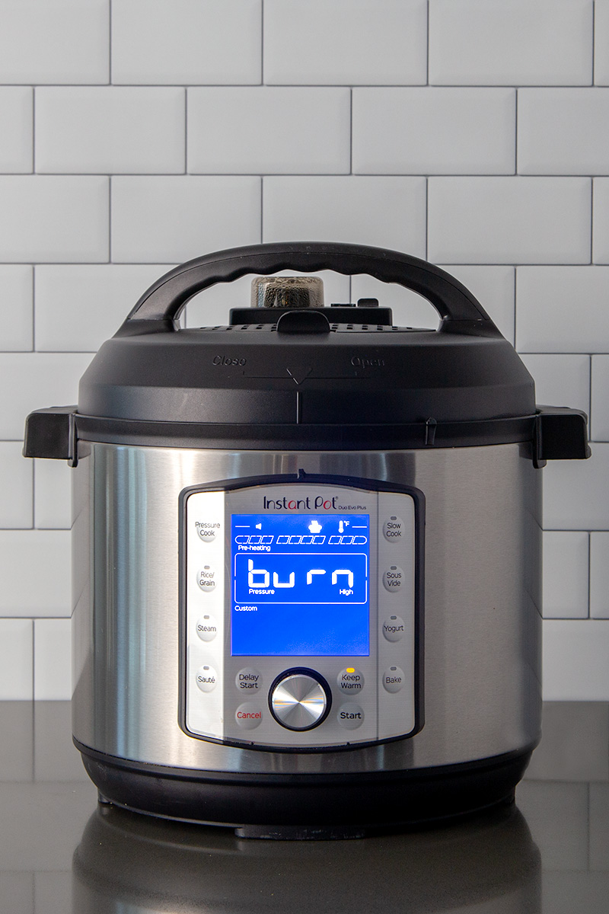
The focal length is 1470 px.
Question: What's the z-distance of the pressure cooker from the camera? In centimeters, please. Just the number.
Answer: 79

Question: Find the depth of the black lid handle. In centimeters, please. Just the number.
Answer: 86

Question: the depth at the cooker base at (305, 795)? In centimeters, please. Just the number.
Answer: 80

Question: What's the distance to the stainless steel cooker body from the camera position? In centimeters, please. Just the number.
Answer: 82

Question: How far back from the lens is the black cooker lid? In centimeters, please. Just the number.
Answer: 79

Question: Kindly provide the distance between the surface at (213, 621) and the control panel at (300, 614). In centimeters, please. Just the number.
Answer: 5

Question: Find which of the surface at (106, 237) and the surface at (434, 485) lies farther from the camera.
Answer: surface at (106, 237)

